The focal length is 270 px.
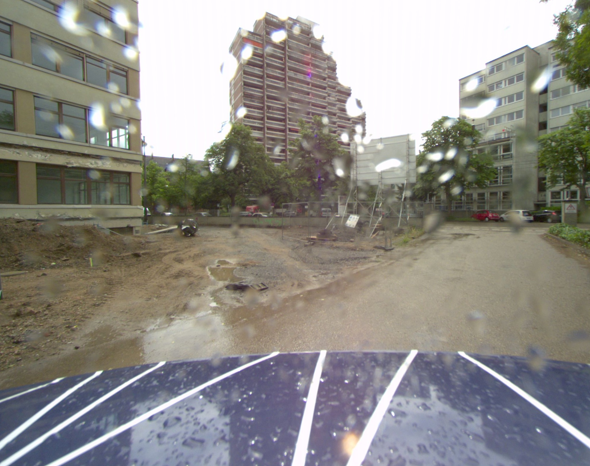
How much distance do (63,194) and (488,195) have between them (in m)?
48.8

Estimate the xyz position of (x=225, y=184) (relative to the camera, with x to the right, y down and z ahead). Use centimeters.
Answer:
(-792, -571, 3237)

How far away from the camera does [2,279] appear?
772 centimetres

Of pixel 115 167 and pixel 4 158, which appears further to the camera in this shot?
pixel 115 167

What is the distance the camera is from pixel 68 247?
10437 mm

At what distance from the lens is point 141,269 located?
8.72 metres

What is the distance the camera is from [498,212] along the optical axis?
3038 cm

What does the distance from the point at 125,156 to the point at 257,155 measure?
57.6 ft

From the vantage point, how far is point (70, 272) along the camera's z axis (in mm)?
8430

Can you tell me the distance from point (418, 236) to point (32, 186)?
2310 centimetres

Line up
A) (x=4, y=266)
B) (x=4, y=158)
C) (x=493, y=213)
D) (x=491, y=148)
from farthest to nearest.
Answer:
1. (x=491, y=148)
2. (x=493, y=213)
3. (x=4, y=158)
4. (x=4, y=266)

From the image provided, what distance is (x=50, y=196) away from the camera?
92.4 ft

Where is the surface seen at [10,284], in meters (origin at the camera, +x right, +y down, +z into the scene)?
(-6.60, 1.18, 7.22)

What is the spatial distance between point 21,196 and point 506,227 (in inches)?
1342

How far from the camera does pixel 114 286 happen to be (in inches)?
268

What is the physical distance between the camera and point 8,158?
56.2 ft

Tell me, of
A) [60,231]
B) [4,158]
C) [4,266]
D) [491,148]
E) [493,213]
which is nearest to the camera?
[4,266]

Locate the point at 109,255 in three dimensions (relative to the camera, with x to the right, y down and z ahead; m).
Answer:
(-6.81, 0.81, 11.00)

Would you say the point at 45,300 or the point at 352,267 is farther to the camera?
the point at 352,267

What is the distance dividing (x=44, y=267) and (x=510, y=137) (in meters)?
48.4

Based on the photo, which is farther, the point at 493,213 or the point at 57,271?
the point at 493,213

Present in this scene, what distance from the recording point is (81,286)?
22.4 feet

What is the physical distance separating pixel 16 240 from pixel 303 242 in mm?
10280
